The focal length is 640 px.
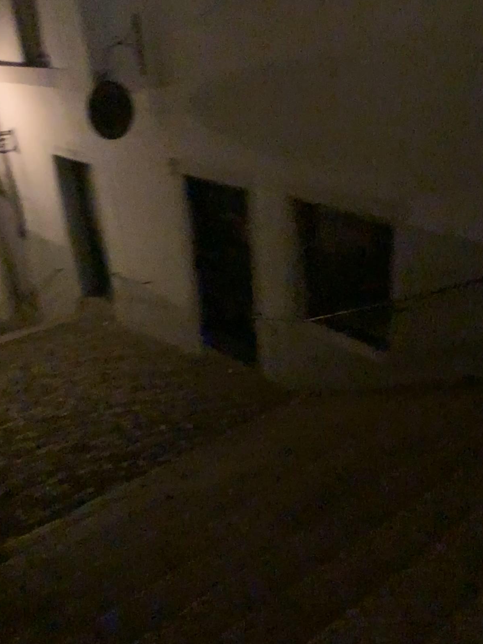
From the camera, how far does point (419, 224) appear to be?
4674mm

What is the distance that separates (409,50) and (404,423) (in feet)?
8.16

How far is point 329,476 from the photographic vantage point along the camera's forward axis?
376 cm

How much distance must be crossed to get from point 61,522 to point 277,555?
2425mm

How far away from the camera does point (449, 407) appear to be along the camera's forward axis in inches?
171

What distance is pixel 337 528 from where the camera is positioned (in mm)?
3003

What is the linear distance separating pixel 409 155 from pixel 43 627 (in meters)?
3.66

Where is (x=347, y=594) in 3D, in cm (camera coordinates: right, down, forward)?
(38, 99, 239)

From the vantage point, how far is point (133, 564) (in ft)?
11.5

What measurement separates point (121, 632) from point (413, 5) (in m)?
3.94

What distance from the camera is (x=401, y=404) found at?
189 inches

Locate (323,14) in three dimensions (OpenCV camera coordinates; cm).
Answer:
(61, -231, 470)

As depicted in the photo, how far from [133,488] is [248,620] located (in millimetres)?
2739

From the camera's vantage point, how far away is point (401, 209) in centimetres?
479

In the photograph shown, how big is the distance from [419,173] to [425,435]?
1845mm

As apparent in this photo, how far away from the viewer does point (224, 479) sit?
443 centimetres

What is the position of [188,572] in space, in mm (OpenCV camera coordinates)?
(-256, 1197, 3121)

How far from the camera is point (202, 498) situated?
4233mm
